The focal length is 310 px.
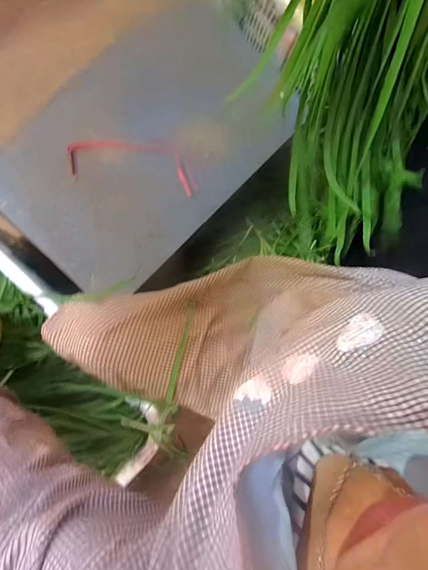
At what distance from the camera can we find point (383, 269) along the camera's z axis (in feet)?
1.613

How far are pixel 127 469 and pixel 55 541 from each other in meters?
0.284

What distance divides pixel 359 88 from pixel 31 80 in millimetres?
1007

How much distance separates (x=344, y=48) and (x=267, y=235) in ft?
1.659

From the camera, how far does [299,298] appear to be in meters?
0.485

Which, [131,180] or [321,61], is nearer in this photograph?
[321,61]

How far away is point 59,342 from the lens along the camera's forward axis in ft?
1.484

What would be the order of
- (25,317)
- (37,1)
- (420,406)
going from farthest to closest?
(37,1) > (25,317) > (420,406)

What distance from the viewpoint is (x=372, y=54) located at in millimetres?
301

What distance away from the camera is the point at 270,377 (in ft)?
1.015

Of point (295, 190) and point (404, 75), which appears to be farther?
point (295, 190)

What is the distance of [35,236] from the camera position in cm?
59.0

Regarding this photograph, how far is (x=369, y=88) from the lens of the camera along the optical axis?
33.0 centimetres

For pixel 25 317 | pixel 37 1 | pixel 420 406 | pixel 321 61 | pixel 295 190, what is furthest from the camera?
pixel 37 1

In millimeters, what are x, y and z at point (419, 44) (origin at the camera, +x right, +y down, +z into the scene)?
(198, -232, 296)

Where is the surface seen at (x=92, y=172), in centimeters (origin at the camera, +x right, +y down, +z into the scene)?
(-24.0, -22.1, 60.8)

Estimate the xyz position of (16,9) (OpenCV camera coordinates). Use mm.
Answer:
(-592, -827, 924)

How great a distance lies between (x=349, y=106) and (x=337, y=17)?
8.9 centimetres

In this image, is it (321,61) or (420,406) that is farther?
(321,61)

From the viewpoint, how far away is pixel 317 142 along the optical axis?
1.249 ft

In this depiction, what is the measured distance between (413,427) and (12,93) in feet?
4.026

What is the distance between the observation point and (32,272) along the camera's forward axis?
631 millimetres

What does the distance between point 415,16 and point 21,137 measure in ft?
2.078
